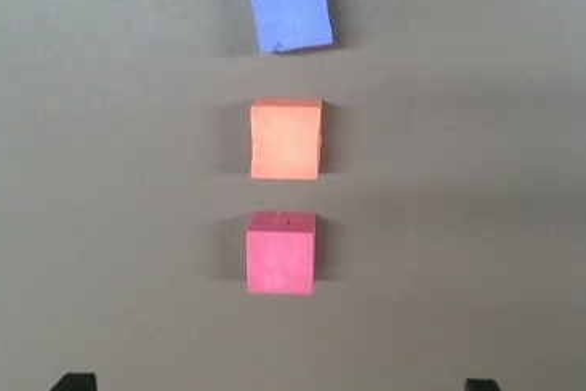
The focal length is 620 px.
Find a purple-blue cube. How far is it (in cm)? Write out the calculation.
Position in the image: (288, 4)
Endpoints: (255, 18), (327, 6)
Size in pixels = √((327 − 255)² + (18 − 6)²) = 73 px
Real size ≈ 5.9 cm
Depth = focal length × real size / size in pixels = 620 × 5.9 / 73 = 50.1 cm
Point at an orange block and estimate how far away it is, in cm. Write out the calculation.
Position in the image: (285, 124)
Endpoints: (286, 98), (286, 178)
Size in pixels = 178 − 98 = 80 px
Real size ≈ 7.0 cm
Depth = focal length × real size / size in pixels = 620 × 7.0 / 80 = 54.2 cm
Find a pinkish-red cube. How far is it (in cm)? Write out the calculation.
Position in the image: (280, 237)
Endpoints: (280, 212), (280, 292)
Size in pixels = 292 − 212 = 80 px
Real size ≈ 7.6 cm
Depth = focal length × real size / size in pixels = 620 × 7.6 / 80 = 58.9 cm
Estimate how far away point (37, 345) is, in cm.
64.6
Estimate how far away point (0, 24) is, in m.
0.571
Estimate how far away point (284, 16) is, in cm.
51.0
